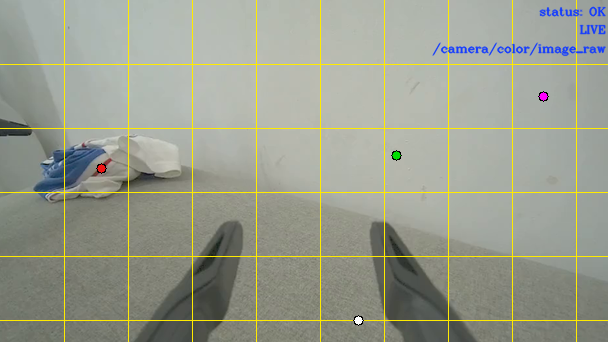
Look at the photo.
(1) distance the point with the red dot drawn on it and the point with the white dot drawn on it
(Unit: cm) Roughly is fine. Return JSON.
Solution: {"result_cm": 35}
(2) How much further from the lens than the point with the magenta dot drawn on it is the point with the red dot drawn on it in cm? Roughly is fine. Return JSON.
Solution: {"result_cm": 8}
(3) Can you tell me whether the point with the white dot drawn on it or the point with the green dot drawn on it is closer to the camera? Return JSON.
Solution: {"result": "point with the white dot drawn on it"}
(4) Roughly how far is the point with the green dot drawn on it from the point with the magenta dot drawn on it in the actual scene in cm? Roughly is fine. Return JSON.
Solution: {"result_cm": 16}
